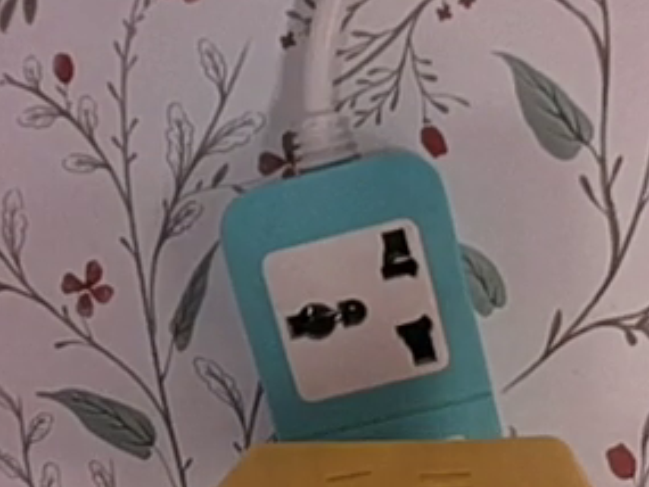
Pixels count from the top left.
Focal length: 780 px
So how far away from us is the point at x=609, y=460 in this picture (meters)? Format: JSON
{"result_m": 0.195}

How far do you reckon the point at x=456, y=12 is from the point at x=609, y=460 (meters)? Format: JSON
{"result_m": 0.125}

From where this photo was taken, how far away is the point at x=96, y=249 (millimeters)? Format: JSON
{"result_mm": 197}

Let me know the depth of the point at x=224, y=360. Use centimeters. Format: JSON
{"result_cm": 19.8}

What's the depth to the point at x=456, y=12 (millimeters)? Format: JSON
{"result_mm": 185}

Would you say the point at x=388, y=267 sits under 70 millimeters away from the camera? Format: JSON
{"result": false}

